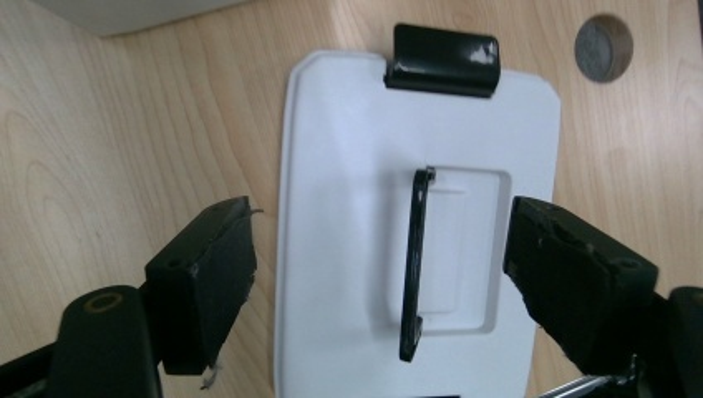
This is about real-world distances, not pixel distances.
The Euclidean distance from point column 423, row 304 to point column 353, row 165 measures ten centimetres.
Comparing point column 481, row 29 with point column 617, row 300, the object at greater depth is point column 481, row 29.
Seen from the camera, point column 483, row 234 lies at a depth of twenty-four centimetres.
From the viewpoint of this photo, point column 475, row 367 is twenty-four centimetres away.
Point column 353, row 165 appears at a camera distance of twenty-one centimetres.
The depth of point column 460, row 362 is twenty-four centimetres.
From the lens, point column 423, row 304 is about twenty-three centimetres away.
